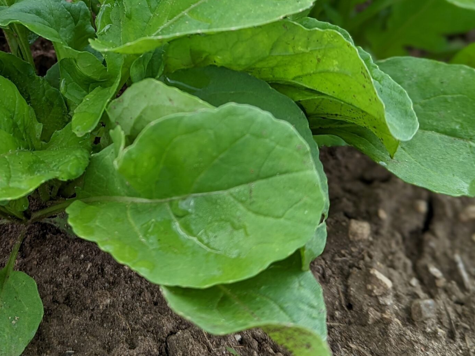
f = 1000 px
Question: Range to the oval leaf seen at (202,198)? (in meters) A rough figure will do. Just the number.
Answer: 0.25

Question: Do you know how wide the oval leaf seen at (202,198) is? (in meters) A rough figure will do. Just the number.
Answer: 0.04

